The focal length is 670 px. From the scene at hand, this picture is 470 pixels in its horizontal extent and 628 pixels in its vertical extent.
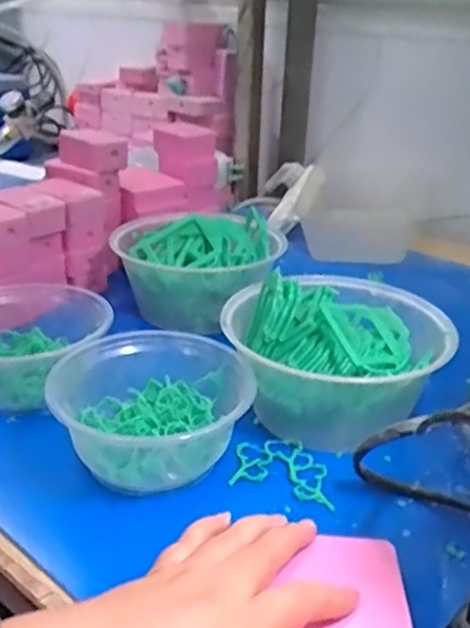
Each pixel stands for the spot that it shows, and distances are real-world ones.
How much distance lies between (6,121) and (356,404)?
877mm

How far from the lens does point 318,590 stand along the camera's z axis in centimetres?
31.1

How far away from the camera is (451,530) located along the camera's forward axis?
41.5cm

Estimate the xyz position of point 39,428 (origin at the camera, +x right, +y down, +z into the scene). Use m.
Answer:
(-0.143, 0.084, 0.488)

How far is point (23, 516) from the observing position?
44.7cm

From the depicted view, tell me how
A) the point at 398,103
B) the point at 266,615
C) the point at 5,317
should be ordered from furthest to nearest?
the point at 398,103, the point at 5,317, the point at 266,615

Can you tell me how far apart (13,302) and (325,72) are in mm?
583

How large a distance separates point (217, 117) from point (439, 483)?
0.733 metres

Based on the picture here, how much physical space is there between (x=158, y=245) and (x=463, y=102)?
0.445 m

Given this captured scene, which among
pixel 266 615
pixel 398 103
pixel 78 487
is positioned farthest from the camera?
pixel 398 103

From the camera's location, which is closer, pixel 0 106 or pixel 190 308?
pixel 190 308

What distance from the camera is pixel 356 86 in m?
0.921

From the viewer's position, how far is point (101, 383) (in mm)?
489

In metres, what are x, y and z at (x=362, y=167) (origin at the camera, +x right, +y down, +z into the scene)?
(0.182, -0.210, 0.957)

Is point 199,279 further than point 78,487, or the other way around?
point 199,279

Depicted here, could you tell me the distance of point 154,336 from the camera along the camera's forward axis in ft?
1.645

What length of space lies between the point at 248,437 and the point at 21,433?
0.166m

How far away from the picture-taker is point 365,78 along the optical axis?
2.977 feet

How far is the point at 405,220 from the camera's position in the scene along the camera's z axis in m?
0.910

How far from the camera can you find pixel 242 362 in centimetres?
47.3

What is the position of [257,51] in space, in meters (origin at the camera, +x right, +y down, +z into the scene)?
(0.032, -0.368, 0.928)

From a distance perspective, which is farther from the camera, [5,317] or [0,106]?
[0,106]

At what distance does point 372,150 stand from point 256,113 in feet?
0.574
